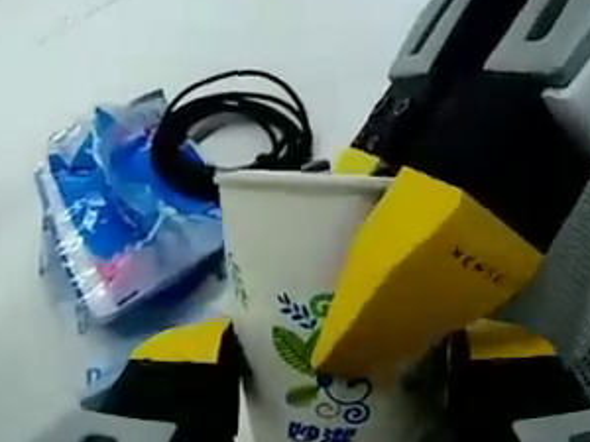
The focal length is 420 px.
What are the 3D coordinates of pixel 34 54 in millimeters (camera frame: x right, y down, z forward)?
(-340, -190, 423)

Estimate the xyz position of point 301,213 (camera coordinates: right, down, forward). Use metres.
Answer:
(0.001, -0.002, 0.081)

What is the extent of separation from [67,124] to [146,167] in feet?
0.441

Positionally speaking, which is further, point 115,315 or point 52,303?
point 52,303

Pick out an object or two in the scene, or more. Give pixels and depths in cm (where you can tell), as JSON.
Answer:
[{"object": "coiled black cable", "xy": [231, 130]}, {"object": "cup", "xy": [313, 319], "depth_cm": 8.7}]

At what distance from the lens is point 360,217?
0.079 metres

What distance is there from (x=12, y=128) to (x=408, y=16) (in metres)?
0.422

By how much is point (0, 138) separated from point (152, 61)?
0.569ft

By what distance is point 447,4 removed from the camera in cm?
9.6

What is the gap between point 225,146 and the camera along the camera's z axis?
28.3cm

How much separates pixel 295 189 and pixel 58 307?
8.03 inches

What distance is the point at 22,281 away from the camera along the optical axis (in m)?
0.226

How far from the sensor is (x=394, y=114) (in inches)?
3.80

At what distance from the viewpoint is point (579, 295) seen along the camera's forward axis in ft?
0.607

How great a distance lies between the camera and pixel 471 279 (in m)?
0.068

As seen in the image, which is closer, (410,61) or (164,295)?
(410,61)

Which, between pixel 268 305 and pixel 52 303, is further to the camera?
pixel 52 303

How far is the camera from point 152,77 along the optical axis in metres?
0.352
